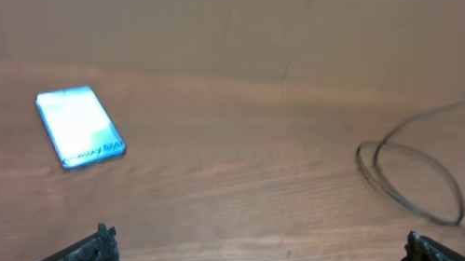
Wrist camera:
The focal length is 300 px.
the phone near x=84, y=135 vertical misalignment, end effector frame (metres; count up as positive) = -0.095
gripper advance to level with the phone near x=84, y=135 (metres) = 0.283
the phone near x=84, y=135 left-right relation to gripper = left
